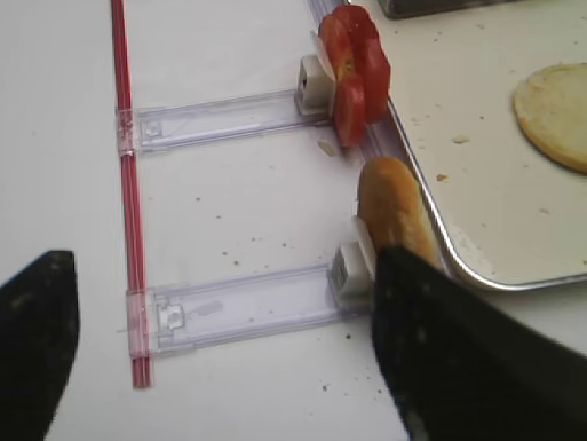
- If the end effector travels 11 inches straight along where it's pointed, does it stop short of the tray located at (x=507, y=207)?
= no
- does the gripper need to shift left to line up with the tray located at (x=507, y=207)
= no
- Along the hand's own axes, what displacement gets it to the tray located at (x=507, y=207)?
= right: 7.2 inches, down: 3.5 inches, forward: 8.5 inches
